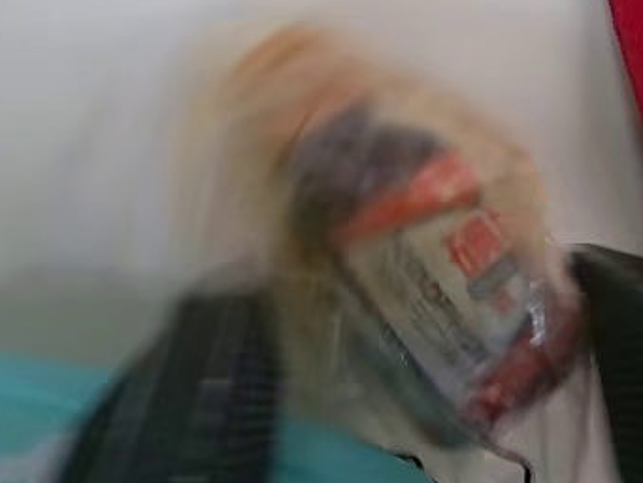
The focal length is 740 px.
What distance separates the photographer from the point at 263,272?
99 millimetres

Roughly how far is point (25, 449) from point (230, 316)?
0.028 meters

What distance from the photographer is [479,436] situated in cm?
8.8

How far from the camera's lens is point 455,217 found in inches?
3.57

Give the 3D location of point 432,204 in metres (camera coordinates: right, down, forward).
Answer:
(0.014, -0.005, 0.091)

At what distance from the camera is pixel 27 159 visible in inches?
4.09

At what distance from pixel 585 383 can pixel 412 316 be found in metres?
0.025

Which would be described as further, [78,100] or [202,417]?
[78,100]

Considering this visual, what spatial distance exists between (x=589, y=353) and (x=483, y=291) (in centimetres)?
1.8

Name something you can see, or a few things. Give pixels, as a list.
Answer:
- clear-wrapped small bottle (410, 261)

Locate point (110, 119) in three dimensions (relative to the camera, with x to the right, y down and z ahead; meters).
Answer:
(-0.030, -0.017, 0.105)

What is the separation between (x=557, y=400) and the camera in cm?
9.0

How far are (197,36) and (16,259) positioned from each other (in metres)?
0.040

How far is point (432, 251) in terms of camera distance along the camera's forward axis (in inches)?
3.52

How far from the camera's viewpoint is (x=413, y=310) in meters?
0.089

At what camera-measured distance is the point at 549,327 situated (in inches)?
3.53
